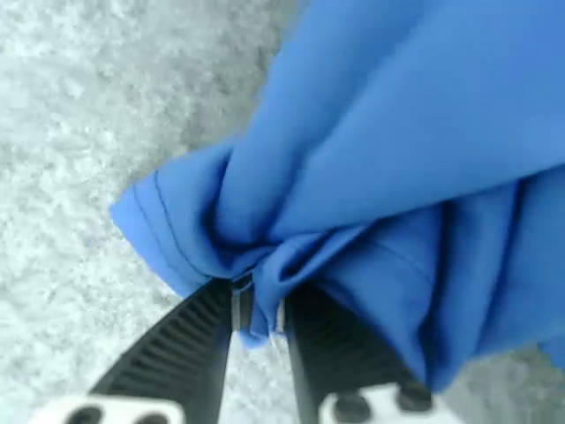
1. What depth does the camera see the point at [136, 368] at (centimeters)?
8.8
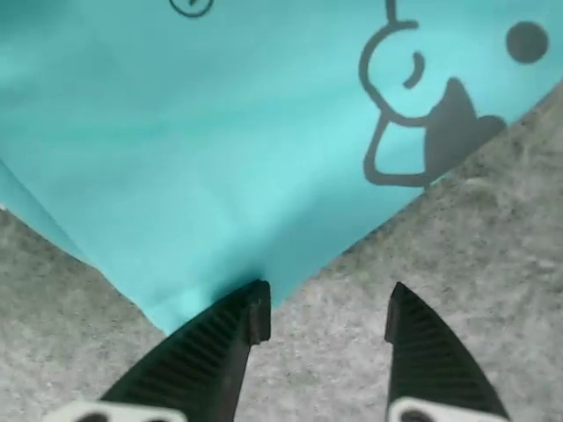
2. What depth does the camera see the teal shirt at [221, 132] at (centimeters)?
13.4
